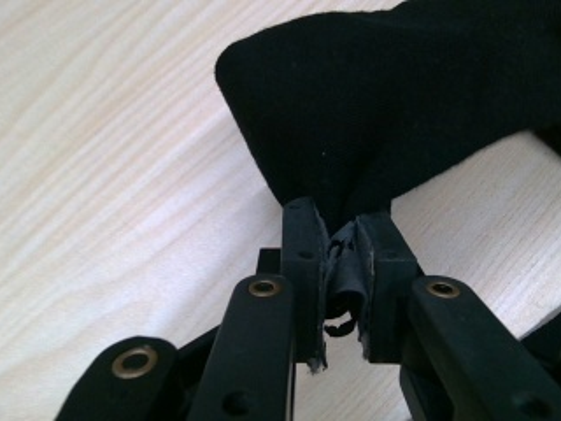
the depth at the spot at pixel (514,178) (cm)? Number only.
15.8
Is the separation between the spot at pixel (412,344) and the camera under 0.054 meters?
Nope
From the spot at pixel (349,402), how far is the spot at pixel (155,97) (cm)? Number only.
16.4
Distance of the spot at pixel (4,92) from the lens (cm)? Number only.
20.4
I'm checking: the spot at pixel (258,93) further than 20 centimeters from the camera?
Nope
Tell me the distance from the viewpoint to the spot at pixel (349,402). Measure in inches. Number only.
5.4
